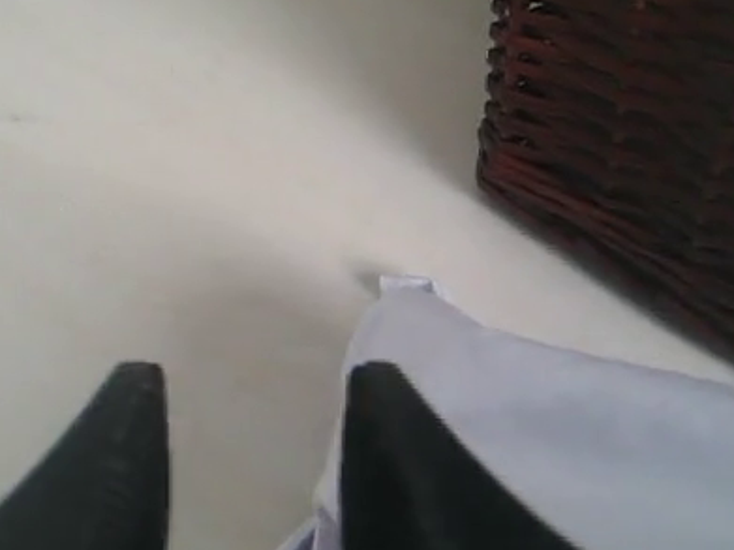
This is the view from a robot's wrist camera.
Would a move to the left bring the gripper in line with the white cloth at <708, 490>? No
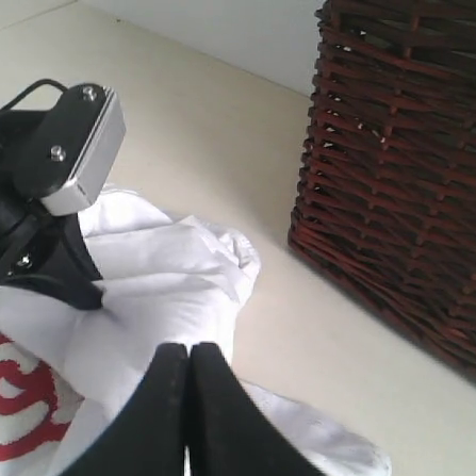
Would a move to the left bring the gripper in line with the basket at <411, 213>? No
